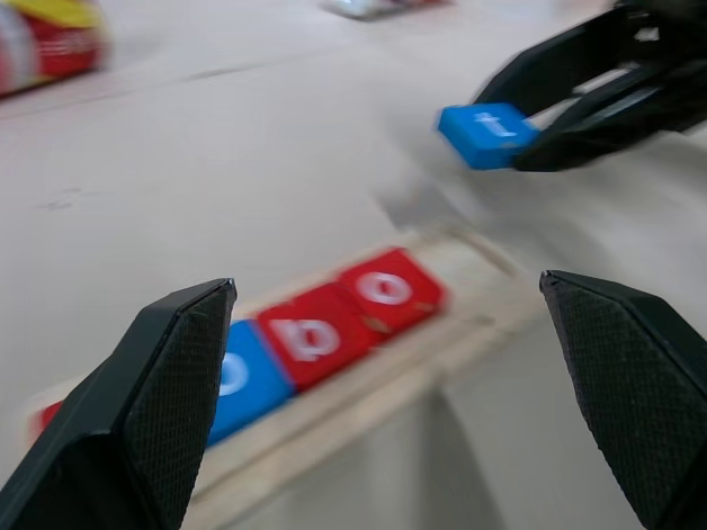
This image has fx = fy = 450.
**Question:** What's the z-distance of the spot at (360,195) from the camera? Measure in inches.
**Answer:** From the viewpoint of this photo, the spot at (360,195) is 8.2 inches away.

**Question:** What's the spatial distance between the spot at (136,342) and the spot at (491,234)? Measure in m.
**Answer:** As the crow flies, the spot at (136,342) to the spot at (491,234) is 0.158 metres.

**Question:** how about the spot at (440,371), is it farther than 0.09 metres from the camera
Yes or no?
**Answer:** yes

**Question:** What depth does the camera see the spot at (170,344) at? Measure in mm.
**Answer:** From the viewpoint of this photo, the spot at (170,344) is 69 millimetres away.

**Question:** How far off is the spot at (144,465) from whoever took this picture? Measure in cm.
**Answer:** The depth of the spot at (144,465) is 6.0 centimetres.

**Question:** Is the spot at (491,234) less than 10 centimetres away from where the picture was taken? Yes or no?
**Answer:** no

